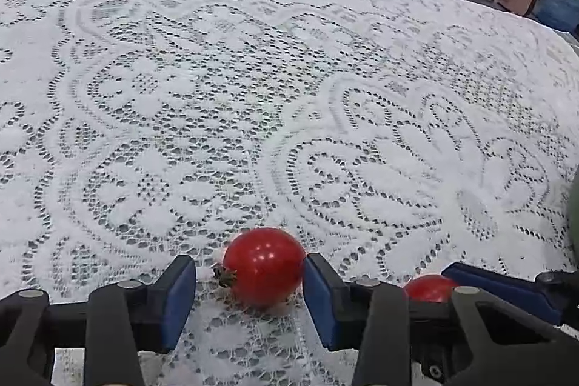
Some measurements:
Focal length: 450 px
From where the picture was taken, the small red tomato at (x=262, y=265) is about 16.1 cm away.
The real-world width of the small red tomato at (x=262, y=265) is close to 3.0 cm.
